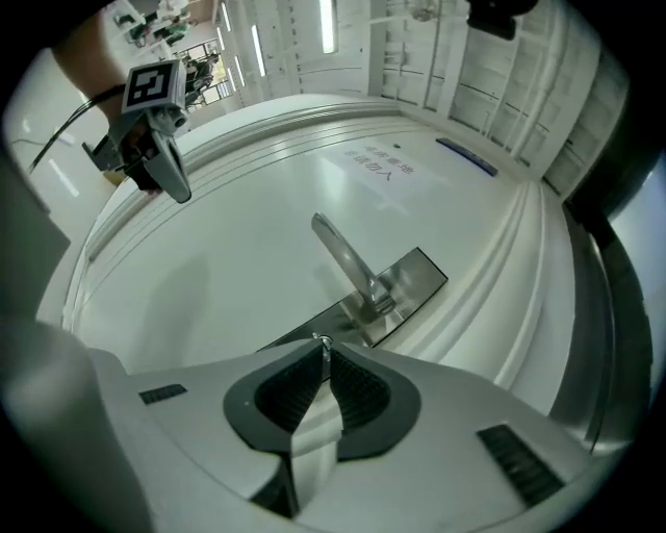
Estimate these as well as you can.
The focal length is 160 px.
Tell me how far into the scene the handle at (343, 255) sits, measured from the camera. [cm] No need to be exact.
16 centimeters
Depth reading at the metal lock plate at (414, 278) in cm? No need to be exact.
21 centimeters
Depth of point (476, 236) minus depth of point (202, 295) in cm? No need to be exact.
3 centimeters
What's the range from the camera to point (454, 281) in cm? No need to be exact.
20 centimeters
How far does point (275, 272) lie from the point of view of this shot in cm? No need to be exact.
23 centimeters
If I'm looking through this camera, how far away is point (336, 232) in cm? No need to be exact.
17 centimeters
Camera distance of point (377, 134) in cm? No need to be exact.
50 centimeters
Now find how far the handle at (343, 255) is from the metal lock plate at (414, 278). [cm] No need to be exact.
12 centimeters
